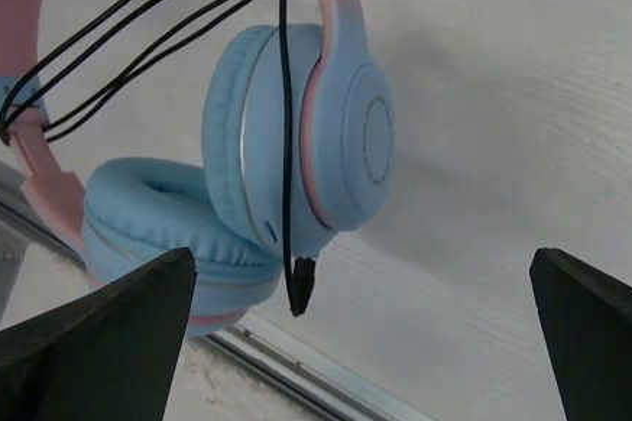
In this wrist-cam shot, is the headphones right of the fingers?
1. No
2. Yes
1.
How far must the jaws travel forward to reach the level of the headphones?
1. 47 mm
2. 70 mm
1.
